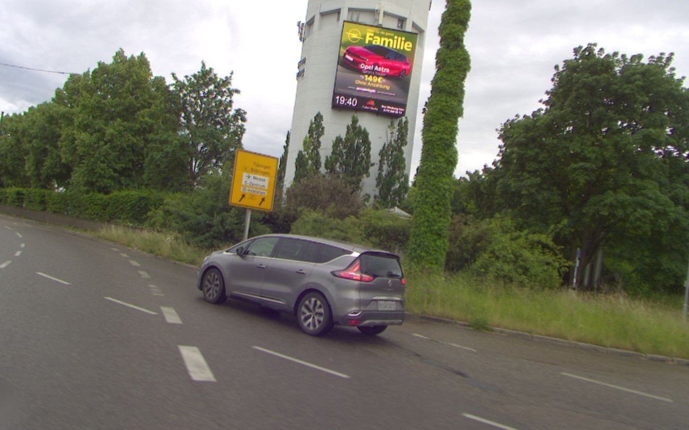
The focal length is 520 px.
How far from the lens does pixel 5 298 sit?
7.73 m

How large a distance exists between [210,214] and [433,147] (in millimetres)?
8769

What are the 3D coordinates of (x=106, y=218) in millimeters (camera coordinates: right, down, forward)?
(-15533, 230, 32968)

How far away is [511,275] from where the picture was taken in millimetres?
17752

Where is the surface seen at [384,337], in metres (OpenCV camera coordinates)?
(0.73, 2.21, 9.89)

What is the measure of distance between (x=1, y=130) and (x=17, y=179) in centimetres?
847

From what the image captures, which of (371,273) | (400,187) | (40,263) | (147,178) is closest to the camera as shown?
(371,273)

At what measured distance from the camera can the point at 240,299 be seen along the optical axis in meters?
10.0

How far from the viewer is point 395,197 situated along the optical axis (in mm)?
55580

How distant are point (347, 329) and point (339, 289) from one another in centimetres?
64

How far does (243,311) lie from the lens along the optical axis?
10.4 meters

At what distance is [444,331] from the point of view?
1259 cm

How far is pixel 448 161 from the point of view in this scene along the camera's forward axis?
59.4 feet

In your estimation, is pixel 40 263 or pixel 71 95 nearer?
pixel 40 263

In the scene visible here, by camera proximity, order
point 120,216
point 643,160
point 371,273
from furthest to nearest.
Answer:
point 120,216 → point 643,160 → point 371,273

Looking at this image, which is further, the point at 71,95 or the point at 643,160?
the point at 71,95

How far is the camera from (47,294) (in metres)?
8.74

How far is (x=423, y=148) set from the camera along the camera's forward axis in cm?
1846

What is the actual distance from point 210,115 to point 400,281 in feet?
90.7

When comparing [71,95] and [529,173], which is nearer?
[529,173]

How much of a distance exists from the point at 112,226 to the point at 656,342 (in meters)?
27.4

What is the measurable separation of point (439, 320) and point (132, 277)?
8.00 m

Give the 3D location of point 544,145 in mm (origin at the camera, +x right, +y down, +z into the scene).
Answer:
(10003, -3386, 27586)
